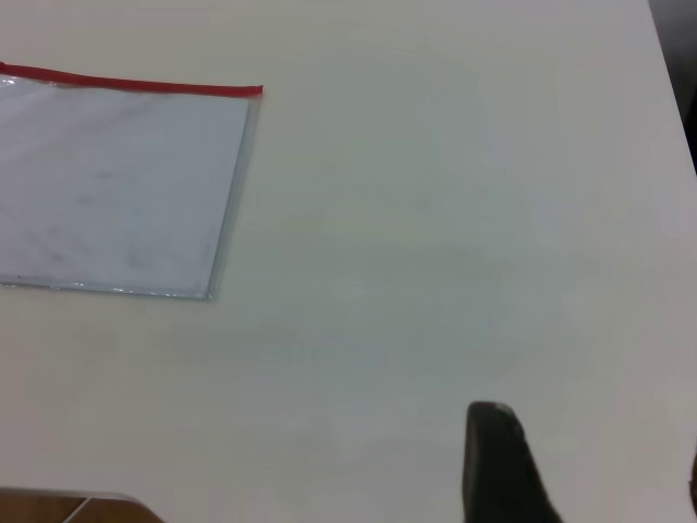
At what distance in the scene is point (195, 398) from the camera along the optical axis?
1.619 ft

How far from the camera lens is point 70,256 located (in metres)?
0.55

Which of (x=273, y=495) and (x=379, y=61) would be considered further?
(x=379, y=61)

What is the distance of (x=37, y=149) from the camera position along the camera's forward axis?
0.61 m

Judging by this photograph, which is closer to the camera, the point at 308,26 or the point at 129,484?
the point at 129,484

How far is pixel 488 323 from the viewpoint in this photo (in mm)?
518

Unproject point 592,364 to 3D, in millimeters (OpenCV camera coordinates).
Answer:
(186, 73, 497)

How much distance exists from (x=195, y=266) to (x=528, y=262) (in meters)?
0.27

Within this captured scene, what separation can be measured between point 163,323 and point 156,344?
1.9 centimetres

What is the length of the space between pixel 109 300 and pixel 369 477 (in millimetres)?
248

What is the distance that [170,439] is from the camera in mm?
478

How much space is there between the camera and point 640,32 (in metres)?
0.68

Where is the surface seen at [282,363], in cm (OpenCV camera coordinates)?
(-4.6, 7.4, 50.5)

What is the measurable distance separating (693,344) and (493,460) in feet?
1.54

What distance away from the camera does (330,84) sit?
0.65 metres

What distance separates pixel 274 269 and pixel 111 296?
0.433ft

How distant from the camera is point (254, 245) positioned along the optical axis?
0.56 m

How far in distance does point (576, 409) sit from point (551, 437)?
1.16 inches

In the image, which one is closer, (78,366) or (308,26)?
(78,366)

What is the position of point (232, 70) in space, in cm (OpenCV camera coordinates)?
(-10.8, -19.4, 65.7)

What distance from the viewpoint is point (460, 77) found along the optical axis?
64.8 centimetres
